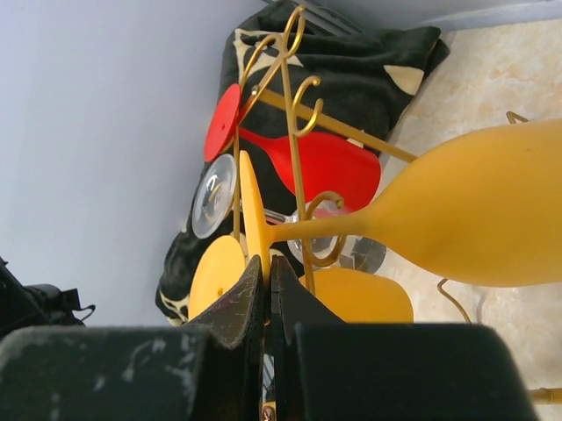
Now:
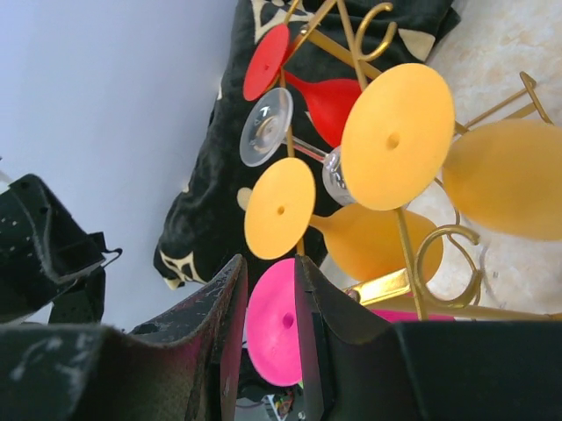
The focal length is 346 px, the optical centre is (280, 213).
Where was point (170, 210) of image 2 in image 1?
[169, 250]
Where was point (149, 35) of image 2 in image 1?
[141, 84]
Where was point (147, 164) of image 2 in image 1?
[145, 206]
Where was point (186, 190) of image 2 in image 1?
[184, 230]
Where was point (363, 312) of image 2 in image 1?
on the gripper
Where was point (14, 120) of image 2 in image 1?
[16, 173]
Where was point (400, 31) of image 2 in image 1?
[386, 67]
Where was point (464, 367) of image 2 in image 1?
on the gripper
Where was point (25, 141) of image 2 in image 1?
[26, 192]
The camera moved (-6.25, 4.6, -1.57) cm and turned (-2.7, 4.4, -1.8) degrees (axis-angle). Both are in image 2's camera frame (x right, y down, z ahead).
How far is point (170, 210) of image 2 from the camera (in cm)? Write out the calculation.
Same point in image 1: (169, 250)
Lens distortion: small
With the camera's turn undone = (169, 250) rotated by (2.7, -4.4, 1.8) degrees = (138, 230)
Parallax in x = 138 - 170 = -32 px
Pixels from centre = 138 - 280 = -142 px
Depth = (focal length × move right - pixels from centre × move ahead) / parallax = (346 × (-6.25) - (-142) × (-1.57)) / (-32) = (-2162.5 - 222.94) / (-32) = -2385.44 / (-32) = 74.5 cm
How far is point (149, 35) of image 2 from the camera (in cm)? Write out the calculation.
Same point in image 1: (141, 84)
Lens distortion: small
With the camera's turn undone = (141, 84) rotated by (2.7, -4.4, 1.8) degrees = (111, 55)
Parallax in x = 111 - 149 = -38 px
Pixels from centre = 111 - 280 = -169 px
Depth = (focal length × move right - pixels from centre × move ahead) / parallax = (346 × (-6.25) - (-169) × (-1.57)) / (-38) = (-2162.5 - 265.33) / (-38) = -2427.83 / (-38) = 63.9 cm
